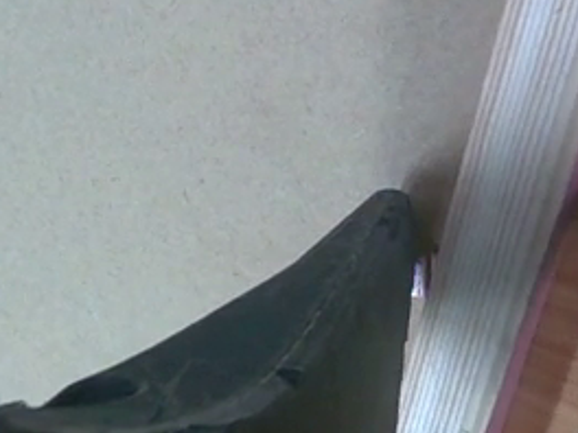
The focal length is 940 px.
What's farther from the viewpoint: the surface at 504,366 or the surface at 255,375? surface at 504,366
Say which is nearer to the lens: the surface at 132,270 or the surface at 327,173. surface at 327,173
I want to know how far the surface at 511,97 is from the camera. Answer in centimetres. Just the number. 13.1
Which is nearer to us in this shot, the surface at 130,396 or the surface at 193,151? surface at 130,396
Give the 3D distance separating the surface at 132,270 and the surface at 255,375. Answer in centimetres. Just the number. 11.4
